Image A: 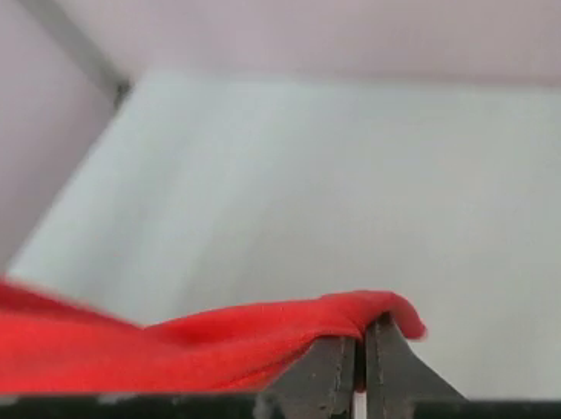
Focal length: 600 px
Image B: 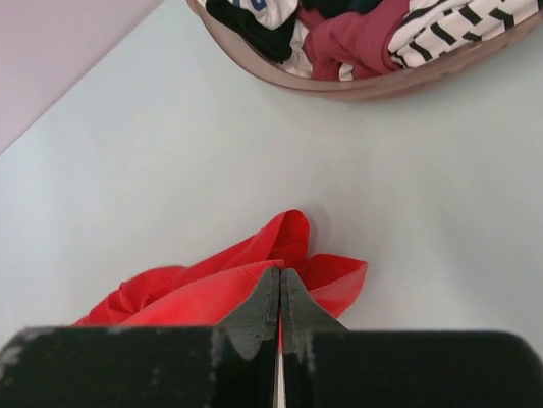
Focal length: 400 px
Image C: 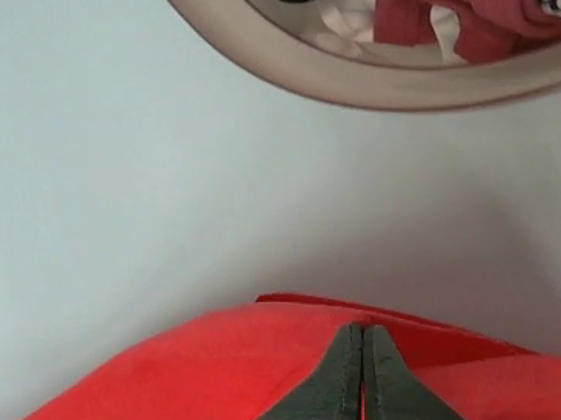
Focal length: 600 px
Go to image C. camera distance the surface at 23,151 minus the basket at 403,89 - 35.0cm.
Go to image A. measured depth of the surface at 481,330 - 50.1cm.
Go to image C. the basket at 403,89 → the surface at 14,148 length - 45.8cm.
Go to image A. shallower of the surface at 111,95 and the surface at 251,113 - The surface at 251,113.
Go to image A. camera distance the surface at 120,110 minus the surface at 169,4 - 15.8cm.
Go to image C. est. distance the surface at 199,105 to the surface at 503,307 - 25.5cm.
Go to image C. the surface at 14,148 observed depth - 58.8cm.
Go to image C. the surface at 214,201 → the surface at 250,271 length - 5.8cm.
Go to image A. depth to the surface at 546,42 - 56.0cm.
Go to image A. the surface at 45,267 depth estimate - 79.8cm.
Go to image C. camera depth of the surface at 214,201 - 43.0cm.
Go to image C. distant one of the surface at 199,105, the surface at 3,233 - The surface at 3,233.
